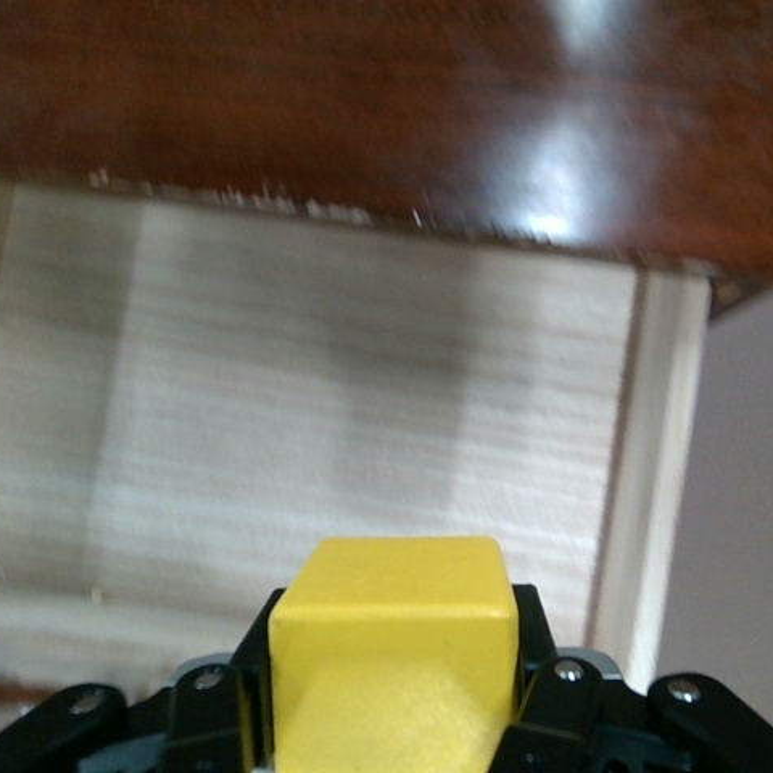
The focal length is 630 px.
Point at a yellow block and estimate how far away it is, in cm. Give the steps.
Location: (393, 632)
Edges: (271, 655), (516, 655)
Size in pixels = 516 - 271 = 245 px
Actual size ≈ 5.0 cm
Distance = focal length * actual size / size in pixels = 630 * 5.0 / 245 = 12.9 cm
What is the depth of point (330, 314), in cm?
28.6
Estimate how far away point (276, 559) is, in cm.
27.9
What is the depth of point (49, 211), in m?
0.292
